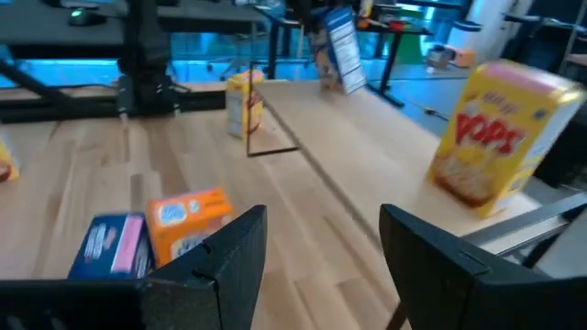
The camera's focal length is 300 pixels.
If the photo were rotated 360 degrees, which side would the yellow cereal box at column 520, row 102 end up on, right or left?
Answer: right
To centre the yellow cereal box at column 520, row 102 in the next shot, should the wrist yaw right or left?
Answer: right
